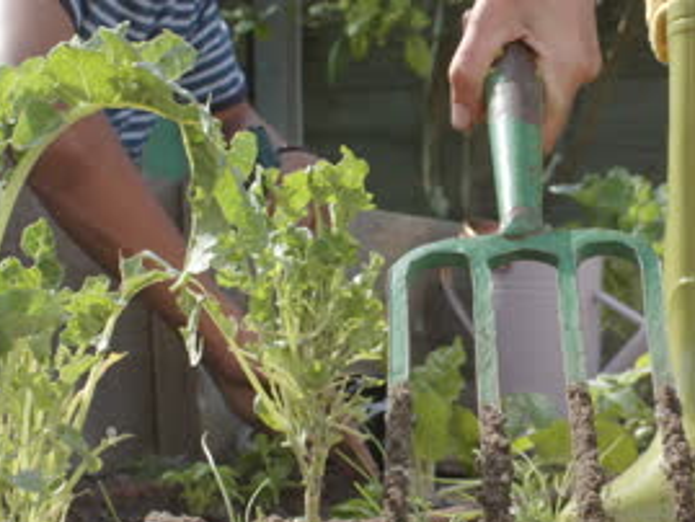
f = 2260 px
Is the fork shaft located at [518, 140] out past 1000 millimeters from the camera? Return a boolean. true
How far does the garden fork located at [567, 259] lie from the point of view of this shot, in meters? Somewhere near 1.56 meters.
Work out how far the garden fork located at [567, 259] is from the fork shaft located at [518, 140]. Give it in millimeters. It's about 100 millimeters.
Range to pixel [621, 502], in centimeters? 172 centimeters from the camera.
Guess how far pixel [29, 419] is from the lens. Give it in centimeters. Its depth is about 135 centimeters.
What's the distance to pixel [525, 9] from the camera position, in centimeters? I'd estimate 167 centimeters.
